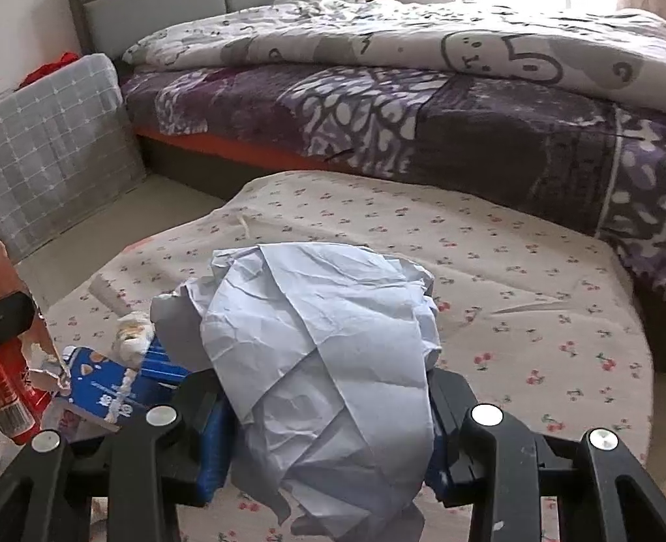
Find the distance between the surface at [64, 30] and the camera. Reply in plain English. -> Roughly 1199 mm.
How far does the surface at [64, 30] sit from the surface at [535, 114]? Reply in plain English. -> roughly 1798 mm
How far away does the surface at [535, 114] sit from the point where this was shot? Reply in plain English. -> Estimated at 435 mm.
